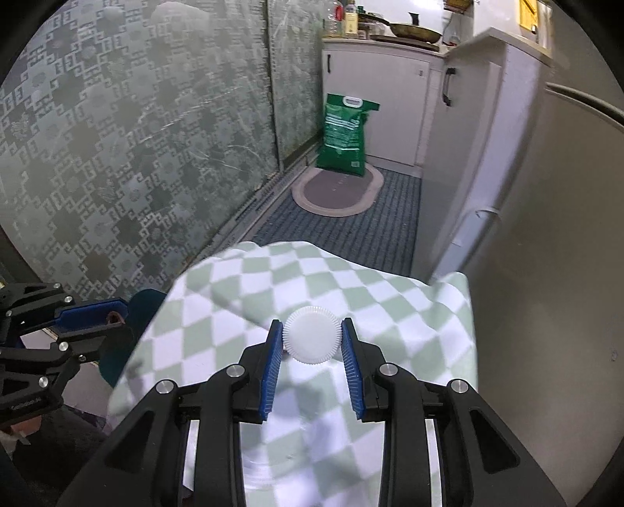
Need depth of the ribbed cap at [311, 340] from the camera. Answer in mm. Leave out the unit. 114
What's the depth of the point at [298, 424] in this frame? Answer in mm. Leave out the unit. 139
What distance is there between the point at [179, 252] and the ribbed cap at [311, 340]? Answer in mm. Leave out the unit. 614
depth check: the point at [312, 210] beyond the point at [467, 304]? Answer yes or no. yes
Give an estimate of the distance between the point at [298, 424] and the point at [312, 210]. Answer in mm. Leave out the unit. 927
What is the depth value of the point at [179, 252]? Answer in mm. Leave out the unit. 601
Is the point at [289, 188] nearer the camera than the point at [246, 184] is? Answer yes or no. no
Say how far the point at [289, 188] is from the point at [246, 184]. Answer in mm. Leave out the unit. 312
